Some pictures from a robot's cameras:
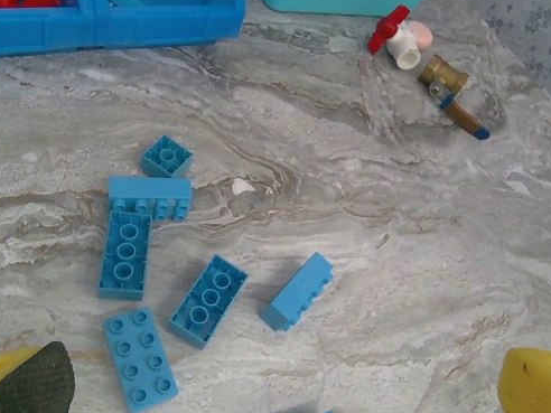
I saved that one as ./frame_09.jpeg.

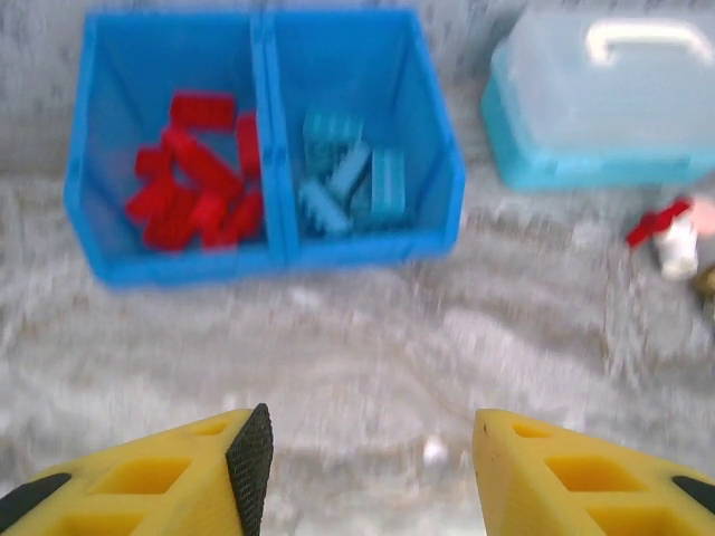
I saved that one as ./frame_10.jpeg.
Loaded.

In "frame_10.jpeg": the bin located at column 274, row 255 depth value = 14.4 inches
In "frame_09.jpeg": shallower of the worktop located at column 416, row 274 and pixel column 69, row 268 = Pixel column 69, row 268
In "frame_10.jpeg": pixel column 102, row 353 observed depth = 14.9 inches
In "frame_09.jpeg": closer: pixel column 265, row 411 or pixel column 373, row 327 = Pixel column 265, row 411
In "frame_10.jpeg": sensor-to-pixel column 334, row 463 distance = 14.3 inches
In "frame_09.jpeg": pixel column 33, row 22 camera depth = 14.5 inches
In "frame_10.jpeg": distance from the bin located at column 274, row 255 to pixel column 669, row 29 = 17.9 inches
